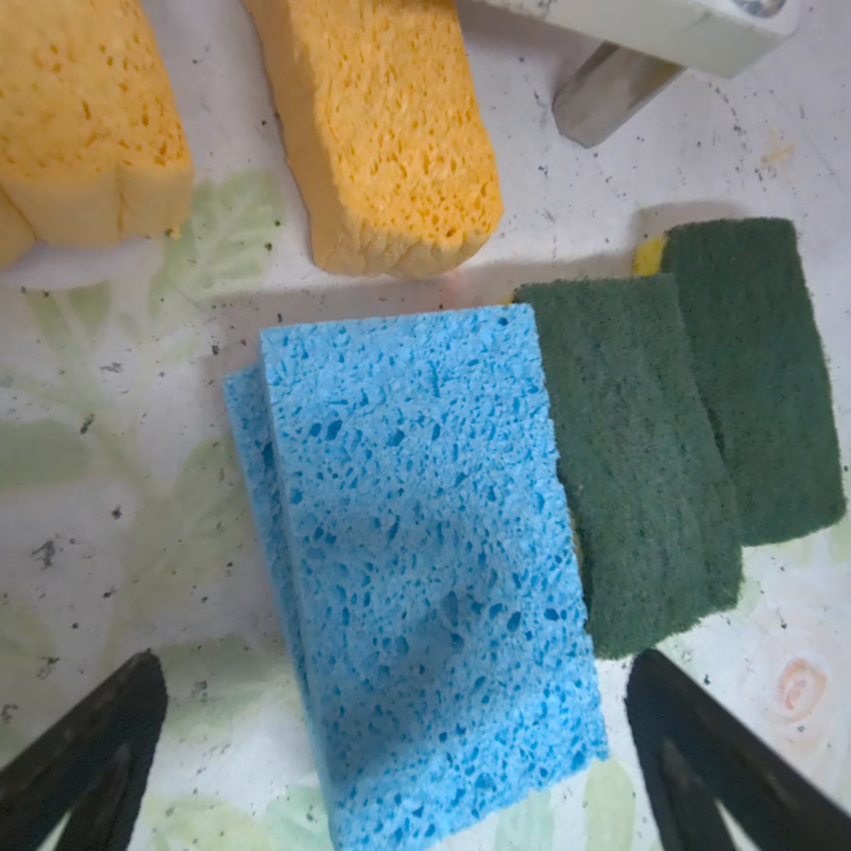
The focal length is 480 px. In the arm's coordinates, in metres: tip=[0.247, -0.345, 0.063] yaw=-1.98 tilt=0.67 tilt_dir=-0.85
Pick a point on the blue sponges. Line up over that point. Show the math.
Blue sponges: pixel (420, 552)
Where the gripper would land: (369, 654)
Offset right in the image ≈ 0.012 m
Offset up in the image ≈ 0.022 m
Image right, in the arm's axes = (cos(yaw), sin(yaw)) = (cos(-1.98), sin(-1.98)) = (-0.398, -0.917)
Image up, in the arm's axes = (-sin(yaw), cos(yaw)) = (0.917, -0.398)
Move = offset right * image right + offset up * image up = 0.012 * (-0.398, -0.917) + 0.022 * (0.917, -0.398) = (0.015, -0.020) m
Target = tip + move = (0.247, -0.345) + (0.015, -0.020) = (0.262, -0.365) m
Length of the move = sqrt(0.015^2 + (-0.020)^2) = 0.025 m
Lined up before the move (within 0.02 m)? 0.025 >= 0.02, so no
